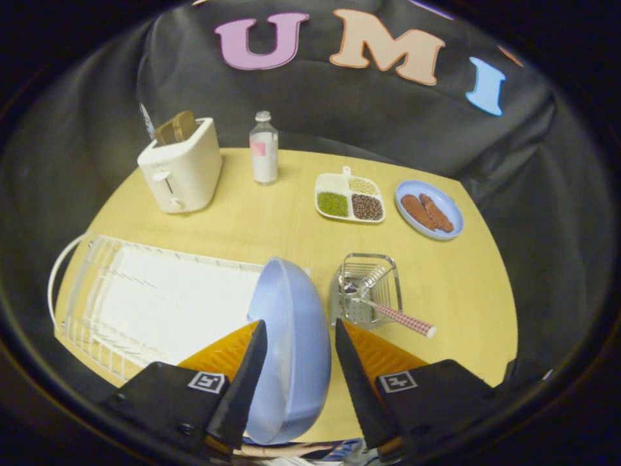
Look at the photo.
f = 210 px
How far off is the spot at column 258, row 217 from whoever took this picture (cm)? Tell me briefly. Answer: Close to 44.2 cm.
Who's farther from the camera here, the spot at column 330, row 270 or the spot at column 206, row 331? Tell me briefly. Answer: The spot at column 330, row 270 is farther.
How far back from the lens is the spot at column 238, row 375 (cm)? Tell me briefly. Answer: The spot at column 238, row 375 sits about 6.8 cm away.
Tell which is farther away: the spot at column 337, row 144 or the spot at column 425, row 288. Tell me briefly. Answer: That would be the spot at column 337, row 144.
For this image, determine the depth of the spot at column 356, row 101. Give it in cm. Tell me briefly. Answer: Maybe 57.2 cm.
